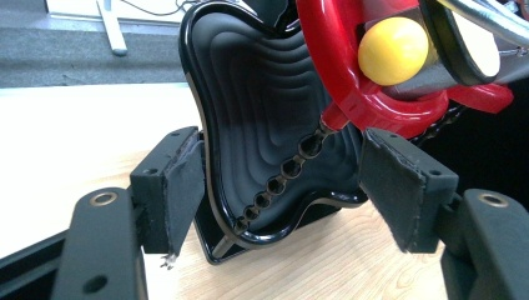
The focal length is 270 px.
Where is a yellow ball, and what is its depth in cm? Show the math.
Location: (393, 44)
Endpoints: (393, 18), (393, 84)
Span in the image = 84 - 18 = 66 px
True span ≈ 3.1 cm
Distance from the camera = focal length * true span / span in the image = 270 * 3.1 / 66 = 12.7 cm
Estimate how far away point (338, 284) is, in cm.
42.5
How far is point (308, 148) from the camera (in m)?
0.19
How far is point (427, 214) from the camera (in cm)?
7.4
